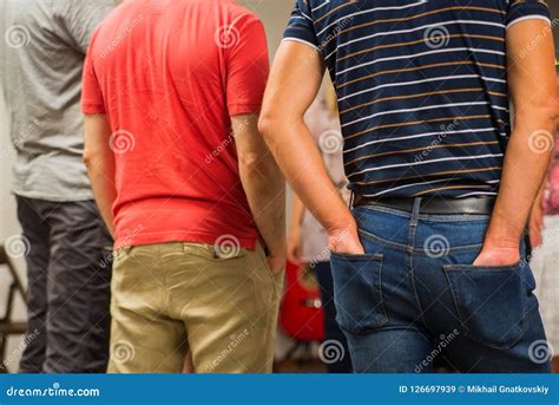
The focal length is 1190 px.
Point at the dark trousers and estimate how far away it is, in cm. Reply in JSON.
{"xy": [435, 299], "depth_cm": 215.9}
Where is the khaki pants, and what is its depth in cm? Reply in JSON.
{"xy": [192, 309], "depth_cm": 257.8}
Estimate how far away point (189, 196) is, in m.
2.573
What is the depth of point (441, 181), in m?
2.184
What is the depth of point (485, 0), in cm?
218.4
